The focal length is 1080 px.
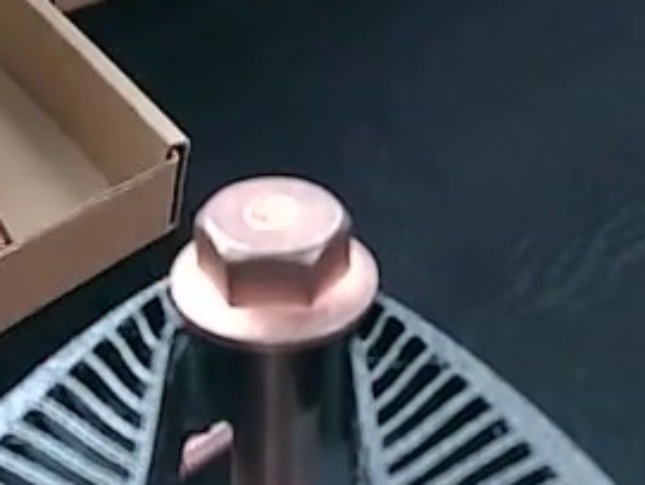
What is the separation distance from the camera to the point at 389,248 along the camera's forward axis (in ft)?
1.188

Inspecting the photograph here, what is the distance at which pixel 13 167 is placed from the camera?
1.089ft

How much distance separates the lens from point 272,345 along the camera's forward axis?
4.35 inches

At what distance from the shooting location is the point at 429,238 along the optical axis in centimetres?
36.9

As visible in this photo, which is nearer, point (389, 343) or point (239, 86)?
point (389, 343)

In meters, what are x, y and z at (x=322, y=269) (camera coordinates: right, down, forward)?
(0.000, 0.003, 0.112)

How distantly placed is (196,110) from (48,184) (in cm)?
6.7

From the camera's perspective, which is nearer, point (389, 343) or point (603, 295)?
point (389, 343)

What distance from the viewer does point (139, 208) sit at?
12.43 inches

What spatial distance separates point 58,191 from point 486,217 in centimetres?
14.7

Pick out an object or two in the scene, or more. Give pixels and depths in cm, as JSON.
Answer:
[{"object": "copper bolt", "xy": [270, 274], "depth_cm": 11.1}]

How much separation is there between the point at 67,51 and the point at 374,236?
11.6 centimetres

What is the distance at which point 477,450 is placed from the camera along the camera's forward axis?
0.096m

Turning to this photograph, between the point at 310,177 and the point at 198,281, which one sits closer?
the point at 198,281

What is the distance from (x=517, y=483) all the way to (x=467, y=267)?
275 mm

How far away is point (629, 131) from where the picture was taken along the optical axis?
42.9 centimetres

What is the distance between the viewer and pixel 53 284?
0.309m

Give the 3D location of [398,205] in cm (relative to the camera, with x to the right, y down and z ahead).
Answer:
(2.7, -1.3, 37.5)
